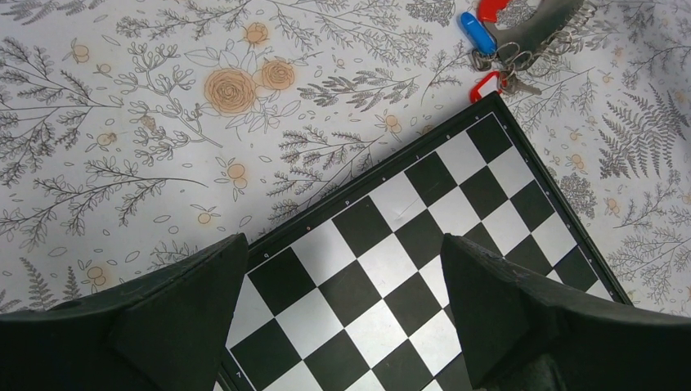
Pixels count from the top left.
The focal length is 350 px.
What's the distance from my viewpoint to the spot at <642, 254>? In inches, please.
14.1
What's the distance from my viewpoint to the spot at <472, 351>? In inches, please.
4.3
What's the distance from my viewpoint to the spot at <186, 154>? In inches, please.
10.4
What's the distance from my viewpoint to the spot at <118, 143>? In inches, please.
10.0
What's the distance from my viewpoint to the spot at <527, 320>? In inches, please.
3.0
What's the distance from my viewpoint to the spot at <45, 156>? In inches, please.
9.5
